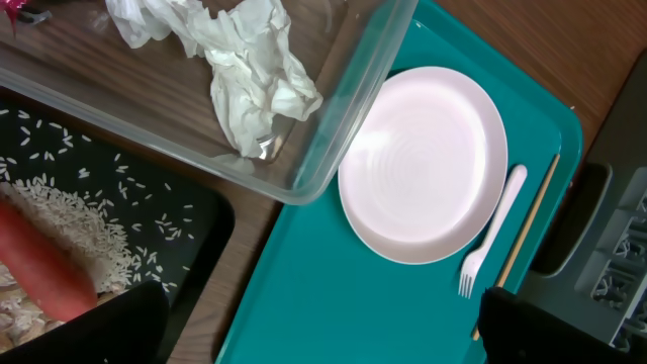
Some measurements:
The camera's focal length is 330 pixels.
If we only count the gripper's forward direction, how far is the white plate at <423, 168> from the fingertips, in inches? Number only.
9.0
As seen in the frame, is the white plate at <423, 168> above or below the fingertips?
Above
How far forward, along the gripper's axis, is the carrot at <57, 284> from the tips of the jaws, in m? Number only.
0.100
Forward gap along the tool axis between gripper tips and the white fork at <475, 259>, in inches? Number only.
8.6
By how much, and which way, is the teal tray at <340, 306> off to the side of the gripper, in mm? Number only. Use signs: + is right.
16
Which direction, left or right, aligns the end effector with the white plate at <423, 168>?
right
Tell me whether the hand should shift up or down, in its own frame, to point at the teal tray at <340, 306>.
down
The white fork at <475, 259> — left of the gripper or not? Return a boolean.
False
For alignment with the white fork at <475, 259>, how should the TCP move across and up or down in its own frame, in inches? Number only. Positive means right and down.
(6.6, 6.5)
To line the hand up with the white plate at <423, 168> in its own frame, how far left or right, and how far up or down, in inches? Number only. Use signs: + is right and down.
(3.9, 2.3)
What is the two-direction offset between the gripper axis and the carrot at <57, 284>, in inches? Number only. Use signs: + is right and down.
(-7.3, 3.6)
